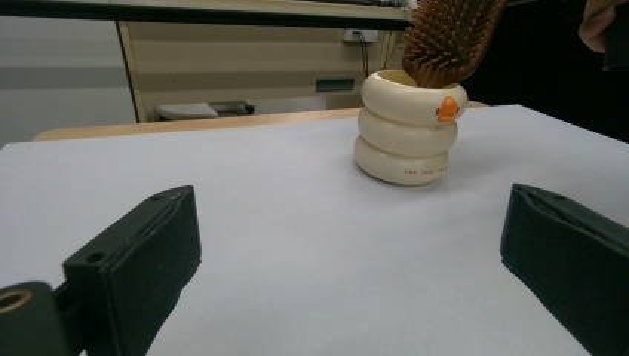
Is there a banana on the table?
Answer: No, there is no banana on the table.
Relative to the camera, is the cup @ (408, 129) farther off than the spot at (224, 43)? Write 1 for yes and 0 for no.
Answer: 0
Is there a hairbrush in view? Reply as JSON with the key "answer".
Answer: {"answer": "yes"}
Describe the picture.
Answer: Two dark gripper jaws frame a white surface where a cream ringed holder with an orange beak-like detail stands, with a brown bristled brush at its top.
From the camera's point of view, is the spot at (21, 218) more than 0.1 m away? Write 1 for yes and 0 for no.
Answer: 1
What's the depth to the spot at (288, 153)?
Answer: 0.374 m
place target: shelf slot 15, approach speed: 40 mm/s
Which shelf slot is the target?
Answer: The target is shelf slot 15.
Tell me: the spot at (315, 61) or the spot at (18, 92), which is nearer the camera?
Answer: The spot at (18, 92)
